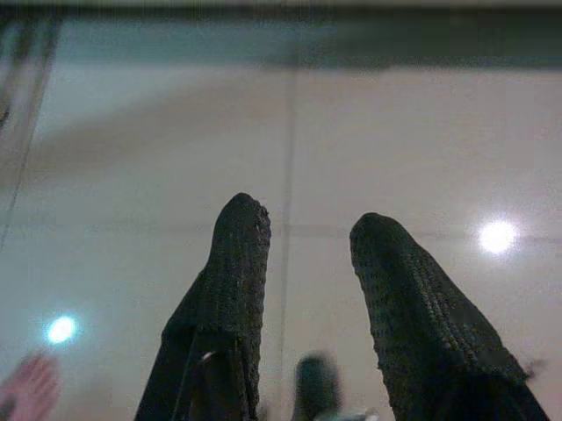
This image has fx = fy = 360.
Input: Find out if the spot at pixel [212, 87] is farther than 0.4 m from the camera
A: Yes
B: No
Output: A
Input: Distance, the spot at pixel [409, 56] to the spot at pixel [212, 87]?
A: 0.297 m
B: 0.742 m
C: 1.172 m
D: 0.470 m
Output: D
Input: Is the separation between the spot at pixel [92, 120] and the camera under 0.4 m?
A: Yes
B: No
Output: B
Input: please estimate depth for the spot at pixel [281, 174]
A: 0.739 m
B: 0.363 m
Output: A
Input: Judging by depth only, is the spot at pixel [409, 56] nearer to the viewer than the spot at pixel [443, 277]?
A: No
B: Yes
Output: A
